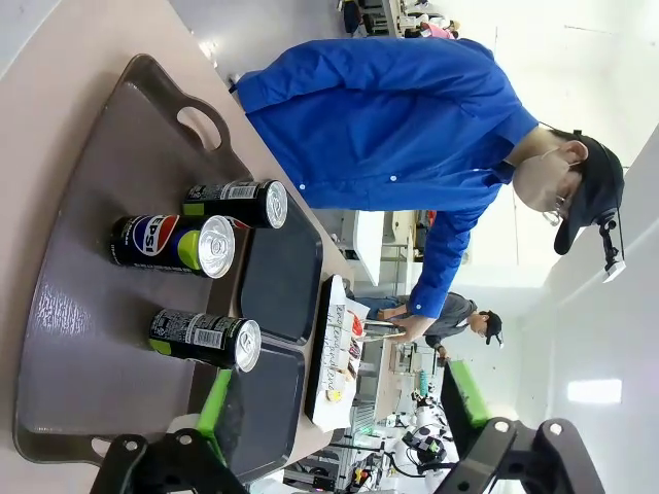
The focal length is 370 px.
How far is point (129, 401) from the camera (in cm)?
33.3
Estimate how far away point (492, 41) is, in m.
3.366
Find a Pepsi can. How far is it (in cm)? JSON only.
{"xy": [252, 205], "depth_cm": 37.7}
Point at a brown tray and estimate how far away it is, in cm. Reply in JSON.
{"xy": [93, 381], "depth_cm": 28.9}
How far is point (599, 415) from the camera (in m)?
2.046
